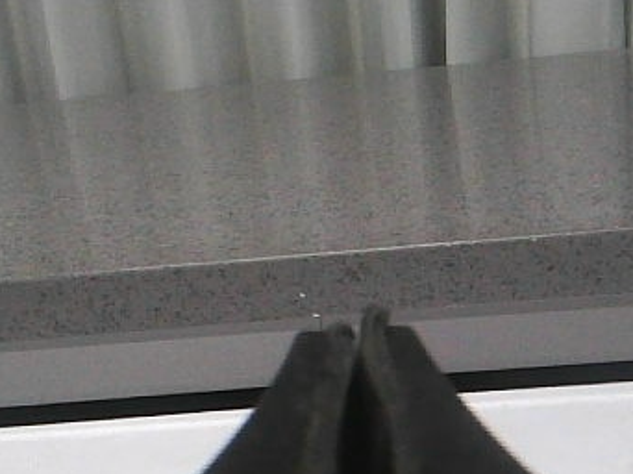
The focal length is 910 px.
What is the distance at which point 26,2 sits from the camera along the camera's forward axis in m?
1.147

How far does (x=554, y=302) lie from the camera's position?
0.522 metres

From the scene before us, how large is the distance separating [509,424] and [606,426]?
0.051 metres

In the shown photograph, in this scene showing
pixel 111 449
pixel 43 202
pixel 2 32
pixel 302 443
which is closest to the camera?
pixel 302 443

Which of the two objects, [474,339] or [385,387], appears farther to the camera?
[474,339]

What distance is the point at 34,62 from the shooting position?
1.183m

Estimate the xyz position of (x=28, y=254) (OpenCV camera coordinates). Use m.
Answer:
(-0.182, 0.011, 0.588)

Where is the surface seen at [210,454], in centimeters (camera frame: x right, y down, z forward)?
(-5.9, 12.1, 52.0)

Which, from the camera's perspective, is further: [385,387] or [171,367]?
[171,367]

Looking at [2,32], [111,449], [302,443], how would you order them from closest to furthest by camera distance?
[302,443], [111,449], [2,32]

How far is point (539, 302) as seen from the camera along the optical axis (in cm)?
52.2

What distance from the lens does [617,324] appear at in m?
0.536

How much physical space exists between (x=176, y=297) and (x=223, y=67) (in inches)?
26.41

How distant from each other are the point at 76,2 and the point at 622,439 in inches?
34.84

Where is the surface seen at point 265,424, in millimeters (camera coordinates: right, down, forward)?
(-5, 19, 96)

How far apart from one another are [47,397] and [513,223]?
0.999ft

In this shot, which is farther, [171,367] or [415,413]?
[171,367]

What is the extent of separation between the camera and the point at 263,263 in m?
0.529

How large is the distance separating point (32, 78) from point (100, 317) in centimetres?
73.4

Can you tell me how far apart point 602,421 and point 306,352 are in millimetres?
427

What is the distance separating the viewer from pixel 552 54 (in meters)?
1.137

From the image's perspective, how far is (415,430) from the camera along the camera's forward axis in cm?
9.3

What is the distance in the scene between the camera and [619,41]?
111.2cm
